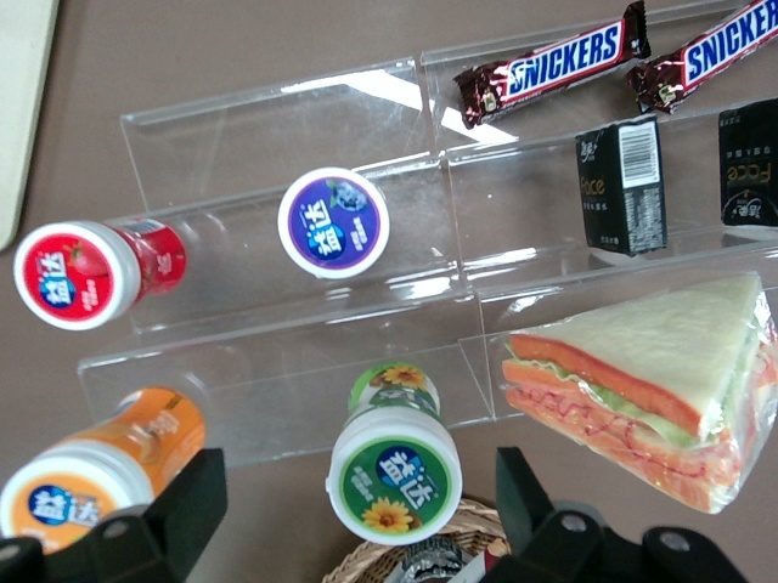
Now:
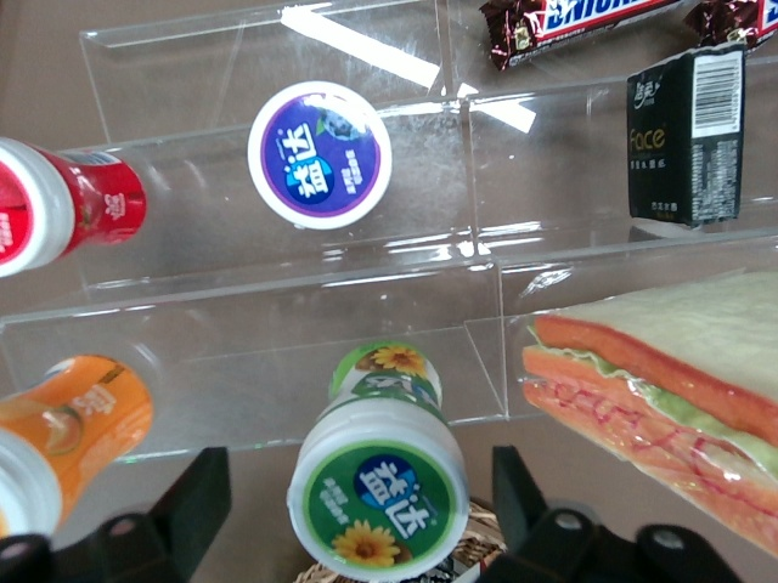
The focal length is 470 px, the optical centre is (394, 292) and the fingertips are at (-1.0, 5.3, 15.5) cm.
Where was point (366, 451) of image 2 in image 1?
[383, 444]
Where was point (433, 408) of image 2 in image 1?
[432, 413]
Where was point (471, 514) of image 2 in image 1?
[474, 510]
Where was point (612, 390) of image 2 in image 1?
[568, 390]
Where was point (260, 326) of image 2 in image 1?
[288, 355]
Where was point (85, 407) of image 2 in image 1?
[159, 428]
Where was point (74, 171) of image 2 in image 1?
[137, 241]
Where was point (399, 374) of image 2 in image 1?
[404, 388]
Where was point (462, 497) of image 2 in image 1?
[456, 476]
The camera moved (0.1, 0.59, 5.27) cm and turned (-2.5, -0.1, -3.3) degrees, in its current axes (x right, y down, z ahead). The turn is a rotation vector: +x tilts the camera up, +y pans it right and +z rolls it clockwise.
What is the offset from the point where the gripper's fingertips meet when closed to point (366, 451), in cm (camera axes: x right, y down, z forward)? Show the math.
Same point in image 1: (383, 444)
Lens distortion: small
Corrected for the turn = (383, 444) rotated by (2.5, 0.1, 3.3) degrees = (376, 421)
Disparity in y = 421 - 451 = -30 px
Pixels from centre = 421 - 292 = 129 px
Depth = (focal length · move down - pixels from centre · move ahead) / disparity = (470 · 0.59 - 129 · 5.27) / (-30) = (277.3 - 679.83) / (-30) = -402.53 / (-30) = 13.4 cm
Right of the camera = (x - centre x) · depth / focal length = (366 - 394) · 13.4 / 470 = -0.8 cm
Down from the camera = (y - centre y) · depth / focal length = (451 - 292) · 13.4 / 470 = 4.5 cm
From the fingertips = (right, down, depth) - fingertips = (-0.8, 4.5, 13.4) - (-1.0, 5.3, 15.5) = (0.2, -0.8, -2.1) cm
Is that point where the fingertips would close? maybe
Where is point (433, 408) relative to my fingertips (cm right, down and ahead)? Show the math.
Same point in image 1: (432, 413)
Lens distortion: small
Corrected for the turn = (432, 413) rotated by (2.5, 0.1, 3.3) degrees = (426, 393)
Disparity in y = 393 - 408 = -15 px
Pixels from centre = 393 - 292 = 101 px
Depth = (focal length · move down - pixels from centre · move ahead) / disparity = (470 · 0.59 - 101 · 5.27) / (-15) = (277.3 - 532.27) / (-15) = -254.97 / (-15) = 17.0 cm
Right of the camera = (x - centre x) · depth / focal length = (433 - 394) · 17.0 / 470 = 1.4 cm
Down from the camera = (y - centre y) · depth / focal length = (408 - 292) · 17.0 / 470 = 4.2 cm
From the fingertips = (right, down, depth) - fingertips = (1.4, 4.2, 17.0) - (-1.0, 5.3, 15.5) = (2.4, -1.1, 1.5) cm
Is that point where the fingertips would close? no
